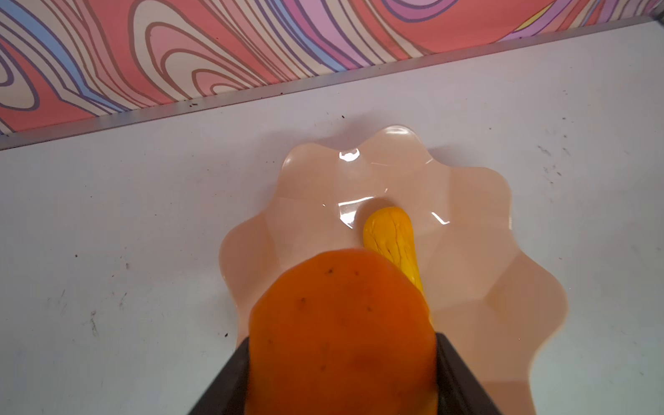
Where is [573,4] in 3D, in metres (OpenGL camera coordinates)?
(0.359, 0.282, -0.399)

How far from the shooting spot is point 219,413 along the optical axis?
6.5cm

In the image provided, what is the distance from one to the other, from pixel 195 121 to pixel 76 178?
13.8cm

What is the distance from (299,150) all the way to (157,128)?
0.679 feet

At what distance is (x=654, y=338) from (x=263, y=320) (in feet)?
1.209

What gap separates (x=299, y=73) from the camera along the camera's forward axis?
1.257 feet

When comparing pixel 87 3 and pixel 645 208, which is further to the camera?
pixel 645 208

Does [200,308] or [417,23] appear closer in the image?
[200,308]

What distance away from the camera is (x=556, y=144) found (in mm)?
334

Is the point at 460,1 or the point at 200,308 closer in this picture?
the point at 200,308

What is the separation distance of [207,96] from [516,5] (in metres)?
0.445

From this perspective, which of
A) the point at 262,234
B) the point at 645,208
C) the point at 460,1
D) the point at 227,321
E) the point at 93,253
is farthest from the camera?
the point at 460,1

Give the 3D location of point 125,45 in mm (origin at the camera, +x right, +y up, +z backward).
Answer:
(-224, 165, -301)

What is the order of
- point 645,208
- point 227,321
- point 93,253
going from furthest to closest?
point 645,208
point 93,253
point 227,321

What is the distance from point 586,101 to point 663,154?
3.99 inches

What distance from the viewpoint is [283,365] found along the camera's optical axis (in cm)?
7.8

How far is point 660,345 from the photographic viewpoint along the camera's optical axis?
0.839 feet

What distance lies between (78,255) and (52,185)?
90 mm

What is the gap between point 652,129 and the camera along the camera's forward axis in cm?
34.4

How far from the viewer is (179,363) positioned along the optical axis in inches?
9.79

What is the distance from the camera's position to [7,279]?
0.274 metres

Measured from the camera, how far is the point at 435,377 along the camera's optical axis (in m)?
0.081

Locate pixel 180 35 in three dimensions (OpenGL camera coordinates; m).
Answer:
(-0.168, 0.179, -0.307)
